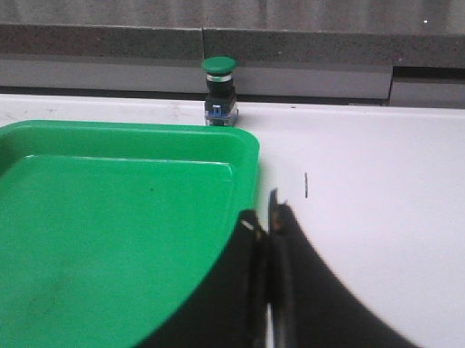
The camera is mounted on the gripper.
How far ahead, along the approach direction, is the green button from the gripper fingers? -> about 14.2 inches
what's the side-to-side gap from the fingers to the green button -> left 1.9 inches
